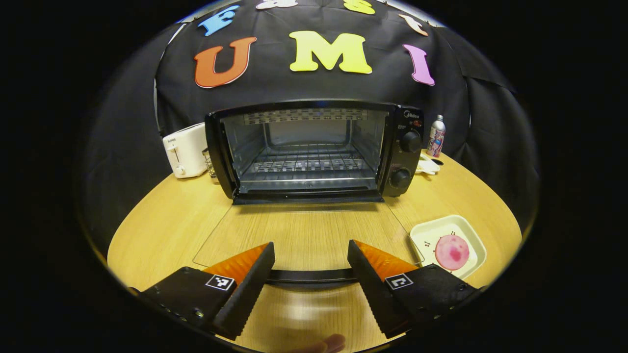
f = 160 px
The camera is separated from point (x=203, y=246) by 181 mm.
Point (x=436, y=125) lies at roughly 372 mm from the camera.
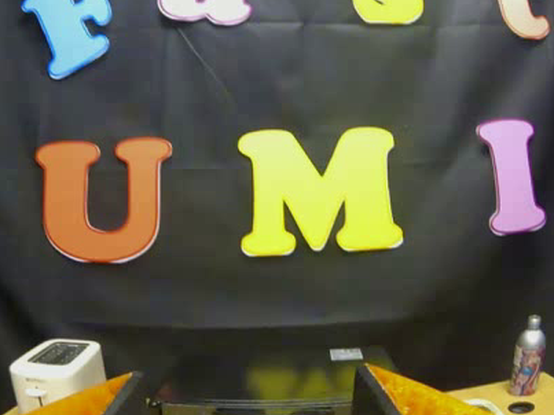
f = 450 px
The camera is separated from point (x=454, y=173) by 875 mm.
Point (x=158, y=301) lies at roughly 822 mm from the camera.
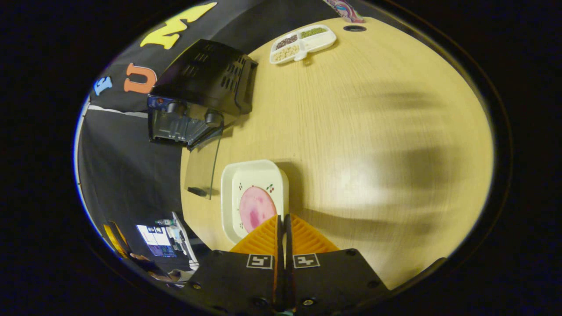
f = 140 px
The camera is separated from point (x=327, y=173) by 156 mm.
Point (x=385, y=223) lies at roughly 101 mm from the camera.
